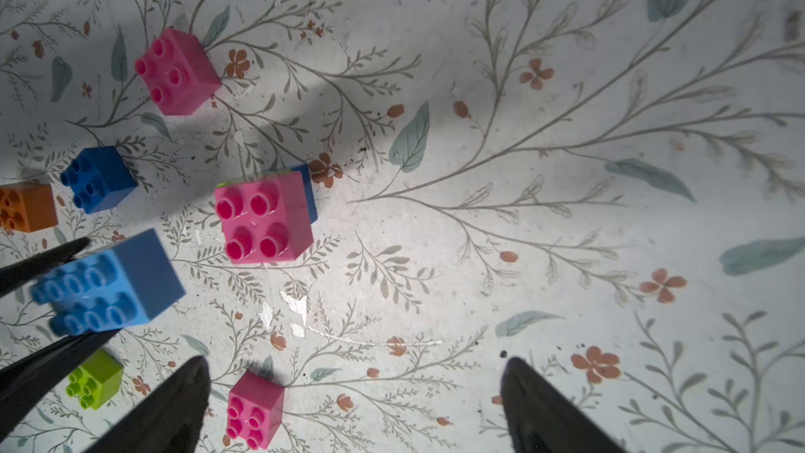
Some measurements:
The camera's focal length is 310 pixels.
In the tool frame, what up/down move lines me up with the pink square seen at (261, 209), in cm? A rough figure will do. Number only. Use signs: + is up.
3
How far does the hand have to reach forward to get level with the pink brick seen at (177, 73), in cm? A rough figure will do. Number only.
11
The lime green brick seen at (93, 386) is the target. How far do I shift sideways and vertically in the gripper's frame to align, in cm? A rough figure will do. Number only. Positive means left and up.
22, -16
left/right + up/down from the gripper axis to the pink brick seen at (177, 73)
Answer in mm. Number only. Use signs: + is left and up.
99, 67
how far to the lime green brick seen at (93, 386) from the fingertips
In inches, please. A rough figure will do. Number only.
11
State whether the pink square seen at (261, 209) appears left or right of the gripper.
left
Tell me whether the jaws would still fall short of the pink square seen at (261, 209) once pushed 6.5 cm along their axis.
no
